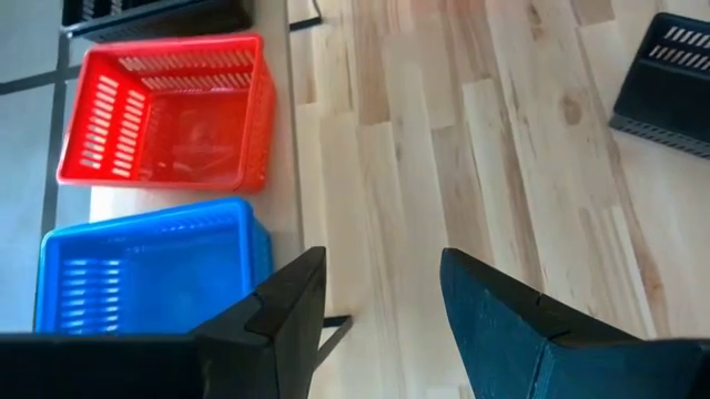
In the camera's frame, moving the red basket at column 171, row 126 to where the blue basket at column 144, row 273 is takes 0.7 centimeters to the left, 12.5 centimeters down and 2.8 centimeters back.
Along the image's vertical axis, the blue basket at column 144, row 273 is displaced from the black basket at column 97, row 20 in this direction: down.
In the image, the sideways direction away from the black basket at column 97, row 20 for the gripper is right.
